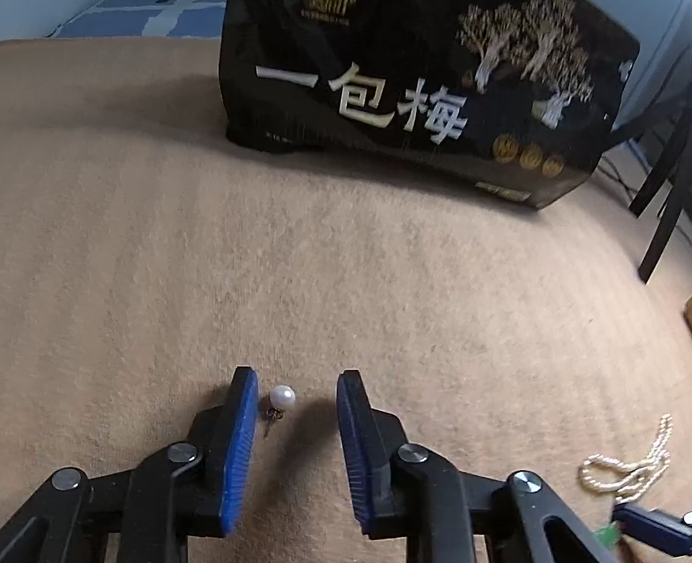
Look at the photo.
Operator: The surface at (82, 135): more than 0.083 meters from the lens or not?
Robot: yes
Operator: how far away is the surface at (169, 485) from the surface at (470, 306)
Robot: 0.149 meters
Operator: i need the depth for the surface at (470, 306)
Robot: 0.175 meters
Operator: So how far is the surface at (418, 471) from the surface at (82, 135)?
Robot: 0.224 meters
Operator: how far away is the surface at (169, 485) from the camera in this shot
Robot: 0.063 meters
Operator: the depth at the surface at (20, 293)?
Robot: 0.110 meters
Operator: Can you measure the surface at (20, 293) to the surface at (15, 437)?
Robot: 0.059 meters
